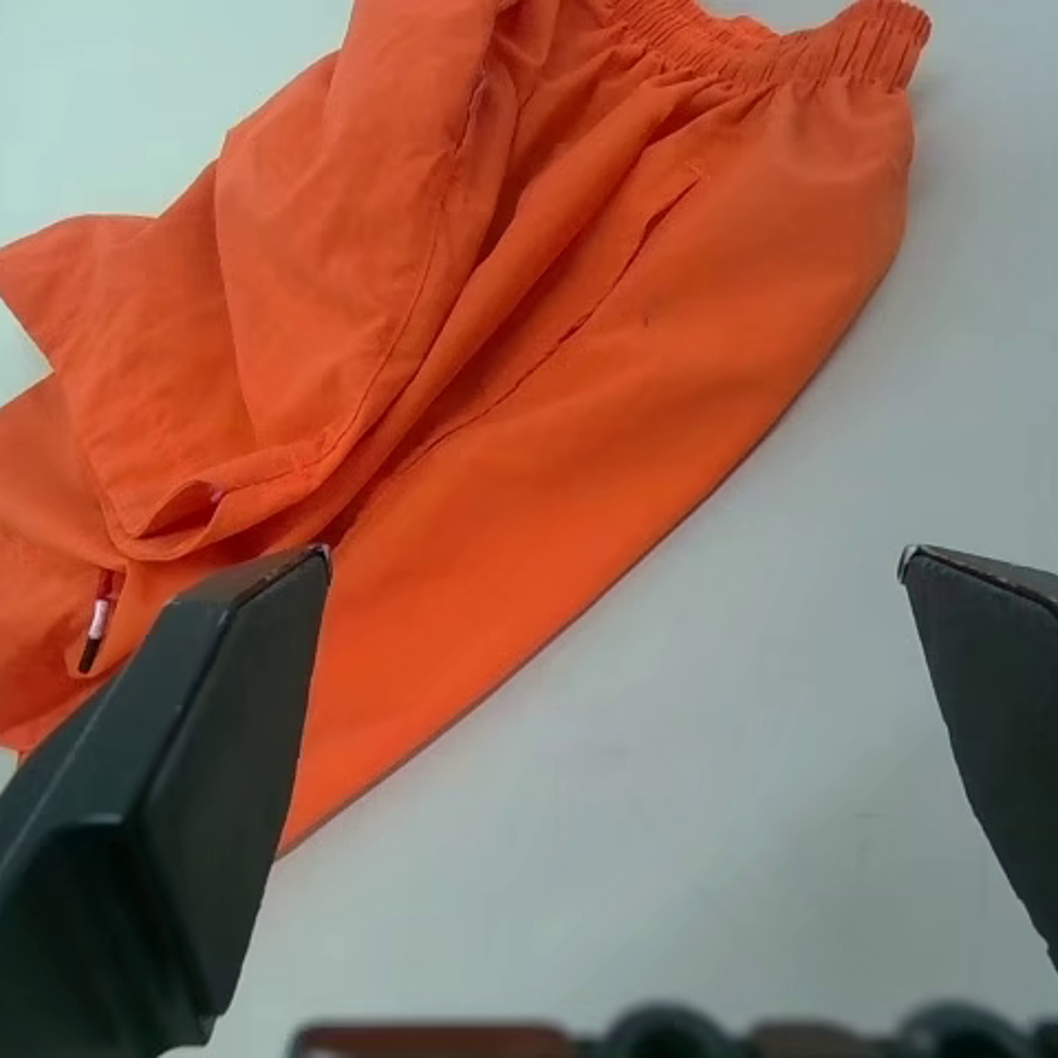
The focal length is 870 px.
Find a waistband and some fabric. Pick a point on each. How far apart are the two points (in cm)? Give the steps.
Waistband: at (873, 42), depth ~ 26.2 cm
Fabric: at (477, 307), depth ~ 25.8 cm
Gap across the image ~ 14.6 cm
Depth gap = 26.2 - 25.8 = 0.4 cm
Straight-line distance = sqrt(gap across the image**2 + depth gap**2) = sqrt(14.6**2 + 0.4**2) = 14.6 cm
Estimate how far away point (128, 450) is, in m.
0.280
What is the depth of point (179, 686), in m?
0.066
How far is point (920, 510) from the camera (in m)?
0.205
